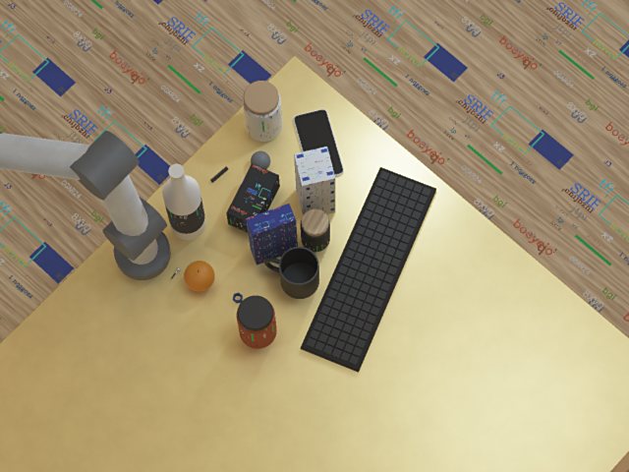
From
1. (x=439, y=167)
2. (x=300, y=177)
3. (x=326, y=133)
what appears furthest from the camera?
(x=439, y=167)

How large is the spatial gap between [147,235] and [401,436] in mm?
654

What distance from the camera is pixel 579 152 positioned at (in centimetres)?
470.7

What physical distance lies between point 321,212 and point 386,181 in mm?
197

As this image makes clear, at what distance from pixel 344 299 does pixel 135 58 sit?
1274 mm

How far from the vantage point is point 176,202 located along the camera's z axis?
3.694 meters

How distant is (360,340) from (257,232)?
320 millimetres

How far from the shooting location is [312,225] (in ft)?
12.384

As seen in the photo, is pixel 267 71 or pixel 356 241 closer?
pixel 356 241

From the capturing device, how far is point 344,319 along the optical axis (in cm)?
380.4

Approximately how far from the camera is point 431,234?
3.881m

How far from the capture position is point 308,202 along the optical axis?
3802 mm

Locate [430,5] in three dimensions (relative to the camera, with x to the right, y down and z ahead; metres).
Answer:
(0.306, -0.607, 4.852)

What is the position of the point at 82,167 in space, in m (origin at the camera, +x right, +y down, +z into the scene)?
(-0.431, -0.127, 3.419)

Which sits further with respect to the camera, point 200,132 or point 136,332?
point 200,132

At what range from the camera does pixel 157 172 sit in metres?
4.705

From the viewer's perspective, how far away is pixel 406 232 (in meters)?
3.865

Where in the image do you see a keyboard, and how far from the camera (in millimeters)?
(369, 269), 3838 millimeters
